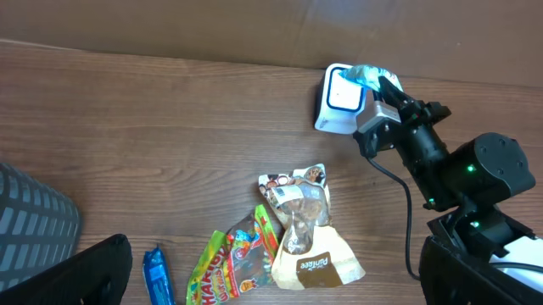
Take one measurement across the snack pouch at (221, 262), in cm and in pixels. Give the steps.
Physical span ≈ 15.5 cm
Edge pixels: (190, 277), (275, 239)
Span in the image = √((275 − 190)² + (277 − 239)²) = 93 px
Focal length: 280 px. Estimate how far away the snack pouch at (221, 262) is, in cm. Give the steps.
Distance = focal length × physical span / span in the image = 280 × 15.5 / 93 = 46.7 cm
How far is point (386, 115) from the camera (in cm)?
34.5
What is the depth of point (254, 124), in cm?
58.2
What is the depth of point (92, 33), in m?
0.553
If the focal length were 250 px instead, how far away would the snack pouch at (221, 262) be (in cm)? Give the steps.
Distance = focal length × physical span / span in the image = 250 × 15.5 / 93 = 41.7 cm
